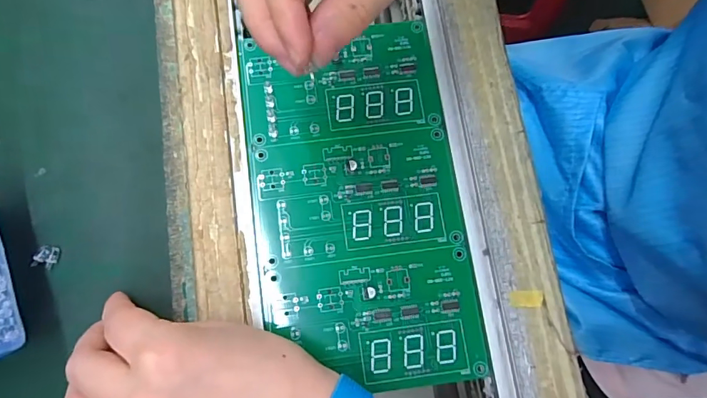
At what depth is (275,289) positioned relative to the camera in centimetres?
26.2

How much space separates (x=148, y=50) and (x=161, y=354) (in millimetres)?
201

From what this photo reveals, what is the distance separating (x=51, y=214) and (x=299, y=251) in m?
0.147

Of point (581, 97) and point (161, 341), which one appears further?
point (581, 97)

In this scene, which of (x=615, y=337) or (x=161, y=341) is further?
(x=615, y=337)

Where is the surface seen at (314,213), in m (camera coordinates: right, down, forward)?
(-0.024, 0.009, 0.274)

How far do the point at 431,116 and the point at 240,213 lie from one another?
0.136 meters

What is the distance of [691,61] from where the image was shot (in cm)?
27.4

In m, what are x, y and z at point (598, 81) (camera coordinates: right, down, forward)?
(0.207, -0.099, 0.391)

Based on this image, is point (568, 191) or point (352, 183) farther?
point (568, 191)

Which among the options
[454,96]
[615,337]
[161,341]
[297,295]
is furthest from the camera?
[615,337]

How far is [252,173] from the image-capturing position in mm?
277

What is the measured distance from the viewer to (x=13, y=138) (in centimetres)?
26.6

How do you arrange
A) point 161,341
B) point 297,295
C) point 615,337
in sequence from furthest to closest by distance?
1. point 615,337
2. point 297,295
3. point 161,341

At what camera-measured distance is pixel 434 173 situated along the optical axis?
0.934 feet

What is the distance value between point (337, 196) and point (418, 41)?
0.119 metres

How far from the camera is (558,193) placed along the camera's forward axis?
395mm

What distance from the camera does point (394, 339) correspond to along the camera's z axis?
260mm

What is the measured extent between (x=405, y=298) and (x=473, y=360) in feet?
0.172

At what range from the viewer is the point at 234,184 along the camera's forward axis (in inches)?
10.60

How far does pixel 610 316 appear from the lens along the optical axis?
1.241 ft

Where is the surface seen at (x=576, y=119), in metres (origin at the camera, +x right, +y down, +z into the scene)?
(0.187, -0.066, 0.384)

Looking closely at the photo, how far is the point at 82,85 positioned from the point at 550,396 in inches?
13.06
